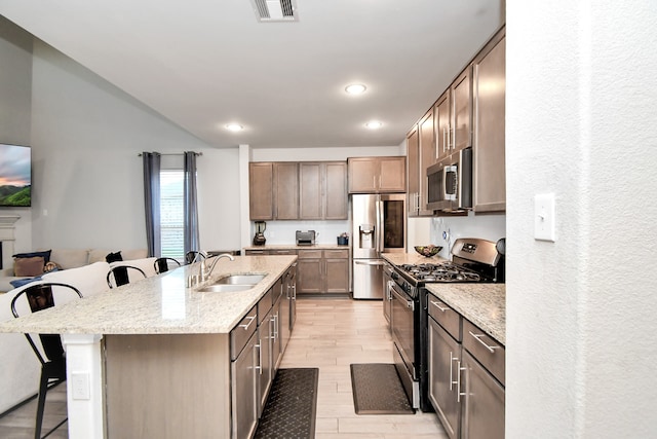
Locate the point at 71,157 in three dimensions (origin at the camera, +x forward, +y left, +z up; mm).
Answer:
(5715, 4905, 1175)

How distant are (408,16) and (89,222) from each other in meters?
6.48

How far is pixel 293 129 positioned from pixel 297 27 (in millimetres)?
2362

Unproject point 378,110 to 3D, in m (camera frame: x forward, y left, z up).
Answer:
(3.67, -0.61, 1.33)

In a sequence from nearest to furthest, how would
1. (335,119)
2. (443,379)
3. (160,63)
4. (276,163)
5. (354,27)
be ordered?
(443,379)
(354,27)
(160,63)
(335,119)
(276,163)

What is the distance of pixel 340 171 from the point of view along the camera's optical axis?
5332 mm

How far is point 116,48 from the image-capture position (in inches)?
90.6

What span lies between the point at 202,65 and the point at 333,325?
316 centimetres

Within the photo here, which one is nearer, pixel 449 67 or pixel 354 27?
pixel 354 27

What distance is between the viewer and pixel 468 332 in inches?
55.2

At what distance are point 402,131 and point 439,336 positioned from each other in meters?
3.53

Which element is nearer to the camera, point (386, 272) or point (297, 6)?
point (297, 6)

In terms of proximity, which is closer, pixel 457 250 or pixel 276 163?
pixel 457 250

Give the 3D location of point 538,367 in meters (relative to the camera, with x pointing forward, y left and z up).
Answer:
(0.80, -0.56, -0.40)

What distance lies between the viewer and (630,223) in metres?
0.66

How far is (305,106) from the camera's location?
3.49 meters

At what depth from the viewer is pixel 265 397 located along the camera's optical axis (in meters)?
2.06

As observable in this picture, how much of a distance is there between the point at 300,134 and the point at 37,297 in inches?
144

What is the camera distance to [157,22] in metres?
1.99

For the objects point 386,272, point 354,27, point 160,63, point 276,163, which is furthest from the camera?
point 276,163

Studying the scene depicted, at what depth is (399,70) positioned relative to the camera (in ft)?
8.77

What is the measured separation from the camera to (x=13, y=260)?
5.12 meters

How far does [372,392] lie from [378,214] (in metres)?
3.01
